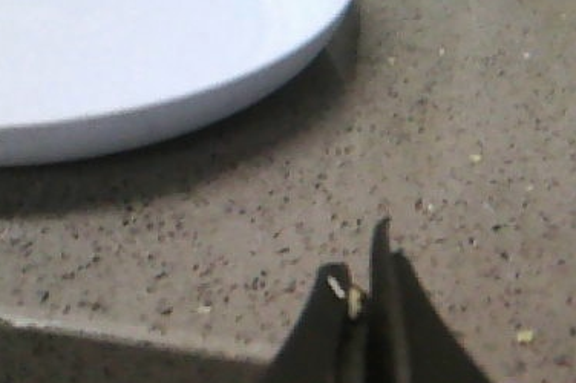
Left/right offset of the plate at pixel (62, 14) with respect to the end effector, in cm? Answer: 12.2 cm to the left
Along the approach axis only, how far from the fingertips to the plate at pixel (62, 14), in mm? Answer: about 202 mm
